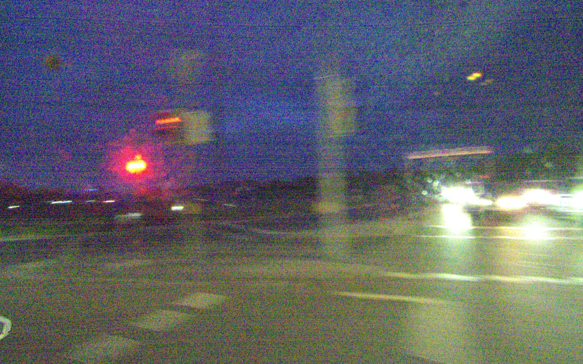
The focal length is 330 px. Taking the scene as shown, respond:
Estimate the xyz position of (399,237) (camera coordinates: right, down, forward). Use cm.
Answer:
(295, 145, 878)

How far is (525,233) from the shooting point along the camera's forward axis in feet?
30.4

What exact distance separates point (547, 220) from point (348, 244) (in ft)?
32.6

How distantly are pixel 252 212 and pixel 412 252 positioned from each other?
41.0 ft

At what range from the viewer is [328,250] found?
7.30m

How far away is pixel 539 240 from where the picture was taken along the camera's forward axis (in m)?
8.15

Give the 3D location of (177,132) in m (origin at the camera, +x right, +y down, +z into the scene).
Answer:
(-2.19, -0.91, 6.38)

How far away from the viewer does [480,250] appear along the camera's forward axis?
6.94m

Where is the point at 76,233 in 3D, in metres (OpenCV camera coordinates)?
(-8.14, 1.88, 12.55)

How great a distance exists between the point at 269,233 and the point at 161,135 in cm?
538

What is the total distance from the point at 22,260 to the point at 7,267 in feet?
2.59

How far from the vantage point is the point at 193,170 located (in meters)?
6.44

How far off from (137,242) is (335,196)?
6.66 metres

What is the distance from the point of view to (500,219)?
13.2m

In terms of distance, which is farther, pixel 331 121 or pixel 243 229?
pixel 243 229

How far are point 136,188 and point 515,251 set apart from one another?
13990mm

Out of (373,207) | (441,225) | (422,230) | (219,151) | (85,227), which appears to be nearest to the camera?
(422,230)

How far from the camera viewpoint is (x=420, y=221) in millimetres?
13092

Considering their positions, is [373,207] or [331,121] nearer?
[331,121]

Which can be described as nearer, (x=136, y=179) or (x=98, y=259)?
(x=98, y=259)

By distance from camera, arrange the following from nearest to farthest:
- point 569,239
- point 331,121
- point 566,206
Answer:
point 331,121 → point 569,239 → point 566,206

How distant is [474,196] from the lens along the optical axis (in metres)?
13.8

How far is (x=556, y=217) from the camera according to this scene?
44.7ft
